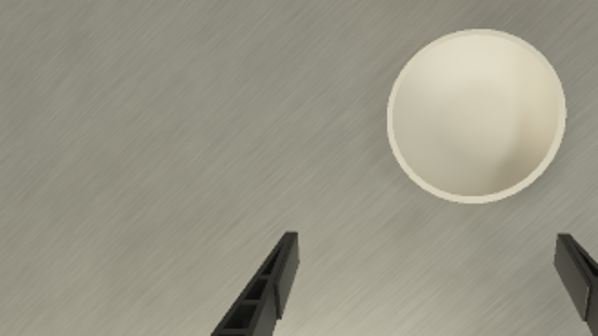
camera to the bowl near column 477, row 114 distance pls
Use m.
About 0.230 meters.
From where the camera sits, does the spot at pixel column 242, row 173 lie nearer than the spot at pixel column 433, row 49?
Nope.
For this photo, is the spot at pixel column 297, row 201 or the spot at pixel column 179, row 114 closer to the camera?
It looks like the spot at pixel column 297, row 201 is nearer.
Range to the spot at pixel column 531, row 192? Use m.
The camera is 0.217 meters from the spot at pixel column 531, row 192.
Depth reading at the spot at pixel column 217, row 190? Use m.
Looks like 0.306 meters.
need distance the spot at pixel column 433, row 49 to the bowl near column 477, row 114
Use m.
I get 0.040 meters.
